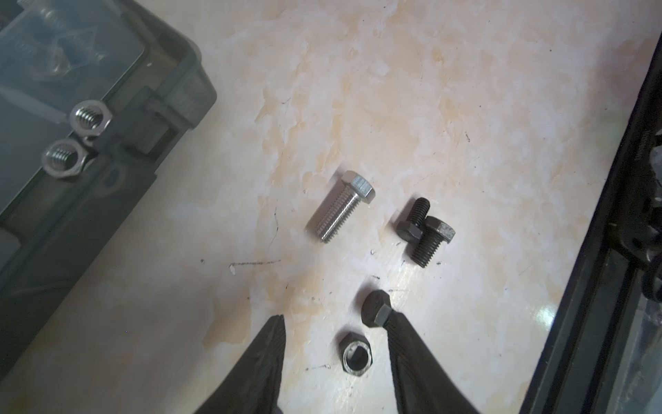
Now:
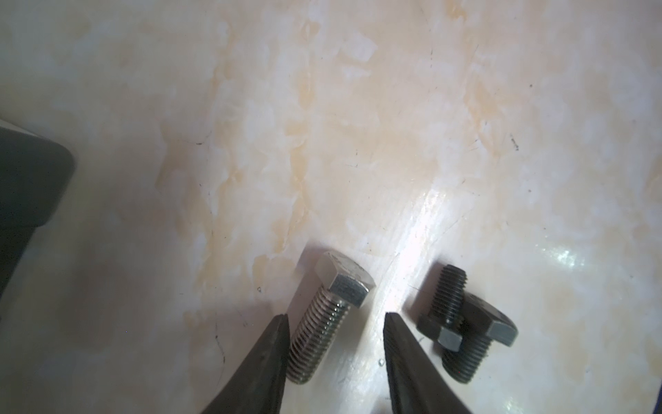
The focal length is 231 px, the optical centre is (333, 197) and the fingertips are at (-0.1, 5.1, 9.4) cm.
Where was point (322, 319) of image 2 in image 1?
[343, 204]
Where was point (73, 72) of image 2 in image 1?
[221, 53]
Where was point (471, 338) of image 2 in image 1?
[429, 236]
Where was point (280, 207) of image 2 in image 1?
[323, 146]
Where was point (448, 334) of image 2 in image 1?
[414, 228]
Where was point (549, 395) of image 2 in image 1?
[478, 298]
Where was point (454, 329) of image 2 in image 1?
[419, 227]
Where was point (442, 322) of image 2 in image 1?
[412, 223]
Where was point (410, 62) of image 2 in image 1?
[408, 80]
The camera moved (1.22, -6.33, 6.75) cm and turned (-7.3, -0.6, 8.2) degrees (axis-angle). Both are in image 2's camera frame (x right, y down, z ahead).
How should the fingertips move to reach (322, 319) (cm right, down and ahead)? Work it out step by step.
Same point in image 1: (343, 204)
Lens distortion: small
Without the rotation = (343, 204) rotated by (7.3, 0.6, -8.2) degrees = (344, 173)
Parallax in y = 173 - 319 = -146 px
Pixels from centre = 173 - 197 = -24 px
Depth = (focal length × move down - pixels from centre × move ahead) / parallax = (231 × (-6.33) - (-24) × 6.75) / (-146) = (-1462.23 - (-162)) / (-146) = -1300.23 / (-146) = 8.9 cm
Right of the camera ≈ -0.4 cm
Down from the camera ≈ 4.4 cm
Offset = (right, down, depth) - fingertips = (-0.4, 4.4, 8.9) - (-0.1, 5.1, 9.4) = (-0.3, -0.7, -0.5) cm
Is that point where the fingertips would close? yes
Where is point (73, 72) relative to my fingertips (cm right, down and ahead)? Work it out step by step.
Same point in image 1: (221, 53)
Lens distortion: small
Without the rotation = (221, 53) rotated by (7.3, 0.6, -8.2) degrees = (191, 29)
Parallax in x = 191 - 73 = 118 px
Pixels from centre = 191 - 333 = -142 px
Depth = (focal length × move right - pixels from centre × move ahead) / parallax = (231 × 1.22 - (-142) × 6.75) / 118 = (281.82 - (-958.5)) / 118 = 1240.32 / 118 = 10.5 cm
Right of the camera ≈ -11.9 cm
Down from the camera ≈ -5.3 cm
Offset = (right, down, depth) - fingertips = (-11.9, -5.3, 10.5) - (-0.1, 5.1, 9.4) = (-11.8, -10.4, 1.1) cm
Is that point where the fingertips would close? no
